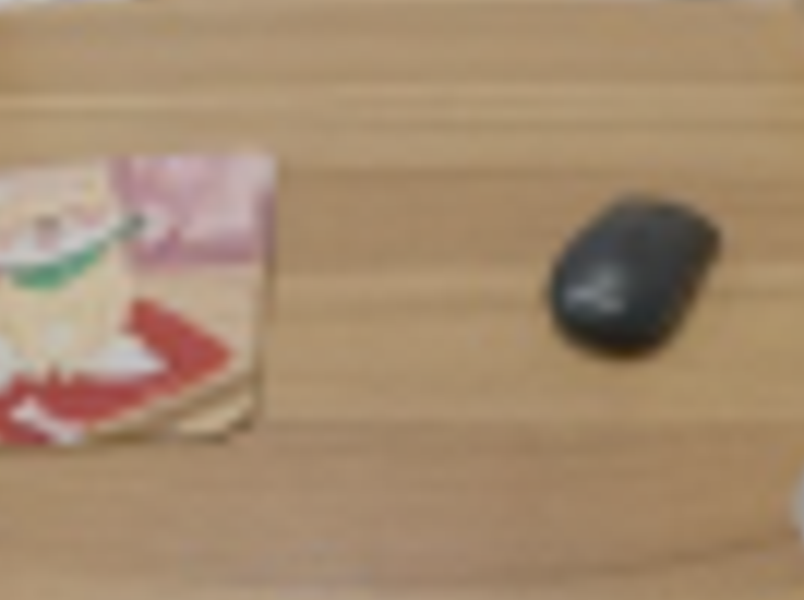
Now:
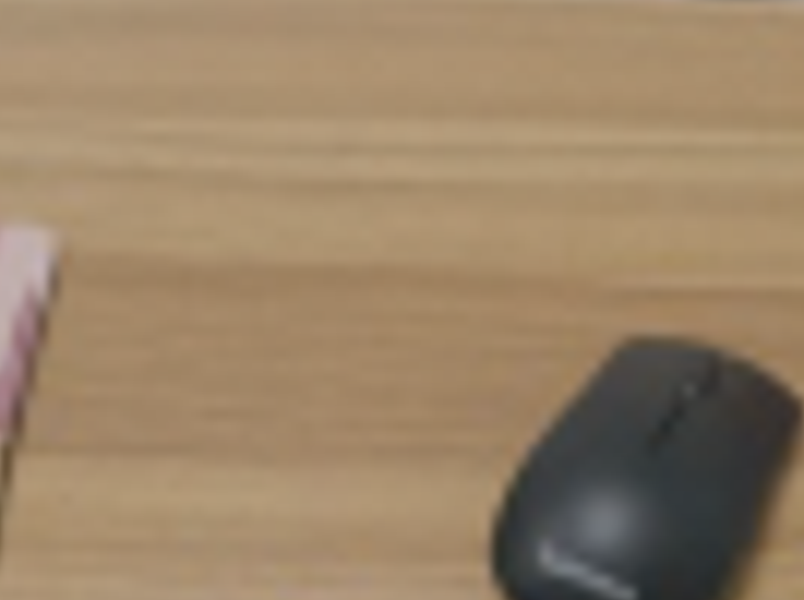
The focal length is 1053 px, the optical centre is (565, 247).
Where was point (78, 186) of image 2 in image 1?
[279, 127]
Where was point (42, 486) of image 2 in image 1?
[292, 285]
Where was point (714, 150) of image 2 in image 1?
[678, 96]
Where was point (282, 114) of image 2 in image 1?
[404, 81]
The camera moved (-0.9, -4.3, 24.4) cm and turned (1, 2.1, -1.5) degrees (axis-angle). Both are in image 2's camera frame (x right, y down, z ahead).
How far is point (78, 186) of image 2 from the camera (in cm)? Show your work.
Match in image 1: (279, 127)
Lens distortion: too large to triangulate
Depth by eye ≈ 36.8 cm
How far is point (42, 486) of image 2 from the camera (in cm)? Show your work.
Match in image 1: (292, 285)
Lens distortion: too large to triangulate
Depth by eye ≈ 26.8 cm
